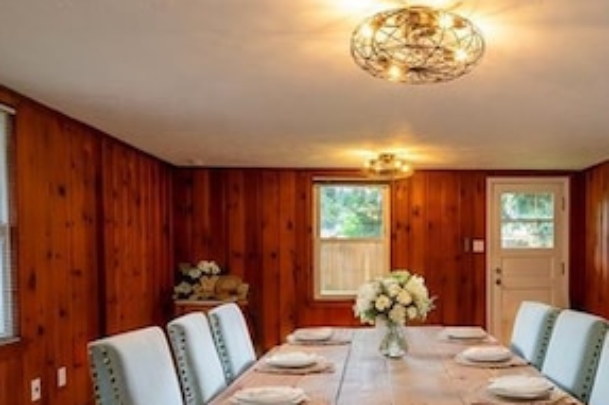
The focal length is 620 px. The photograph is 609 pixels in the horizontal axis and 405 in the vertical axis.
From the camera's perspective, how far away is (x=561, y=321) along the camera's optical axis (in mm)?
2639

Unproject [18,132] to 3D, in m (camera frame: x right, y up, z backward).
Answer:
(-1.60, 0.37, -3.98)

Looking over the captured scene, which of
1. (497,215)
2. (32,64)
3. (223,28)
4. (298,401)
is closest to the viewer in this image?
(298,401)

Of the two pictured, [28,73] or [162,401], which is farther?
[28,73]

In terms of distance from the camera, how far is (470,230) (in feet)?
21.2

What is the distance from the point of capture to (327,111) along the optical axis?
13.5 feet

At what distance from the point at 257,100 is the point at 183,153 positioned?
7.16 ft

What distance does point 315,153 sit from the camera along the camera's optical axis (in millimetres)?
5683

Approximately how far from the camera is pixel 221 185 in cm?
674

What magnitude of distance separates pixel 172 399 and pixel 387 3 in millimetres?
1614

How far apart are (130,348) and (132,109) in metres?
2.52

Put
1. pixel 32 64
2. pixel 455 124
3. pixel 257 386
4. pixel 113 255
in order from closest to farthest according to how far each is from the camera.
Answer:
pixel 257 386 < pixel 32 64 < pixel 455 124 < pixel 113 255

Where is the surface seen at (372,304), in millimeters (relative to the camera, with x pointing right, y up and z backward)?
(298, -438, -2599)

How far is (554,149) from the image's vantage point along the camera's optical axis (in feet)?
17.0

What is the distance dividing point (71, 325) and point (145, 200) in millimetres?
1729

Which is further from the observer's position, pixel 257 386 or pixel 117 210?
pixel 117 210

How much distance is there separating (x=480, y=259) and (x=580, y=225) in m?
1.14

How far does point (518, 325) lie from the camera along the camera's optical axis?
3.18 metres

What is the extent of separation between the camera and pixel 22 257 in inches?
154

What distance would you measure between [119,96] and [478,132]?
8.00 feet

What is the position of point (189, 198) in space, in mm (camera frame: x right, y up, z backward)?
(-1127, 10, -6747)

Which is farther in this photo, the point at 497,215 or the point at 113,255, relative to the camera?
the point at 497,215

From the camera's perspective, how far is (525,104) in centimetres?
373
